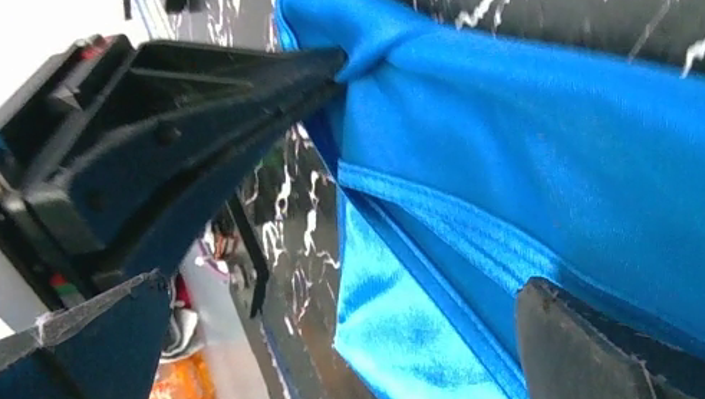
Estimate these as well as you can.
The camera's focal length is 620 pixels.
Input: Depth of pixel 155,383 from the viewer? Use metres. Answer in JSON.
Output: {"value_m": 0.739}
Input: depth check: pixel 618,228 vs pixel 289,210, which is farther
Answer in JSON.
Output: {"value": "pixel 289,210"}
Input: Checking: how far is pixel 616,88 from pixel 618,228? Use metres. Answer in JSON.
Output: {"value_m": 0.031}
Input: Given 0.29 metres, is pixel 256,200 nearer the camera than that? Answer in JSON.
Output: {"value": false}
